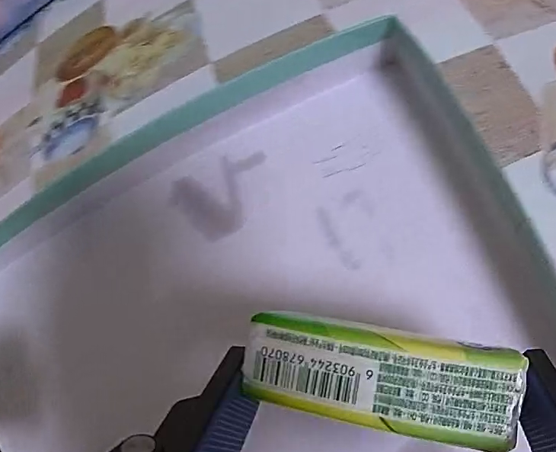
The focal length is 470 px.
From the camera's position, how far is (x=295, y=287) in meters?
0.184

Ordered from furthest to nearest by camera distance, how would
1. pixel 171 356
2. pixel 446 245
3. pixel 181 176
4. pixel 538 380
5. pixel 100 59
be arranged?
pixel 100 59, pixel 181 176, pixel 171 356, pixel 446 245, pixel 538 380

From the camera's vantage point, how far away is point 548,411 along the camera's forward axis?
0.250ft

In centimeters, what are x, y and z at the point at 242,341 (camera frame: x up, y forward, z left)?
(-4.6, 18.4, 1.5)

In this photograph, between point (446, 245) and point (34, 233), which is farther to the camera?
point (34, 233)

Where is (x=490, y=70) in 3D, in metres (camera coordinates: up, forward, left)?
(0.073, 0.190, -0.095)

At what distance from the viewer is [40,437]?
0.671ft

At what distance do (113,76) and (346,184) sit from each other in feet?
0.554

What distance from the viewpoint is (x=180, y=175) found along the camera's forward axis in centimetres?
22.0

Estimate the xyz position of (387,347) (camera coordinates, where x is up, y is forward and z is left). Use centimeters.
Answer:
(-2.6, 9.5, -2.3)

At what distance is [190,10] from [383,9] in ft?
0.390

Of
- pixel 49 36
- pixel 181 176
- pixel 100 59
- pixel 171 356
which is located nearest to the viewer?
pixel 171 356

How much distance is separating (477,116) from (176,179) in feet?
0.462

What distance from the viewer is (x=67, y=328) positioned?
8.53 inches

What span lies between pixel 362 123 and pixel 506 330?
105 mm

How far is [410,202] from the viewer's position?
0.180 metres

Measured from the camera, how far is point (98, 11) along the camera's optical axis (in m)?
0.301

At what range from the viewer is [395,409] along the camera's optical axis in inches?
3.58

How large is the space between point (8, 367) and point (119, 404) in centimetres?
8.6

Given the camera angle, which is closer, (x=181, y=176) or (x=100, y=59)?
(x=181, y=176)

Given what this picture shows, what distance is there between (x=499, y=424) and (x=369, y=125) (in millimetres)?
143

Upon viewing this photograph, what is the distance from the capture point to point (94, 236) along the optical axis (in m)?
0.227

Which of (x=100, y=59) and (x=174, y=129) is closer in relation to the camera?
(x=174, y=129)
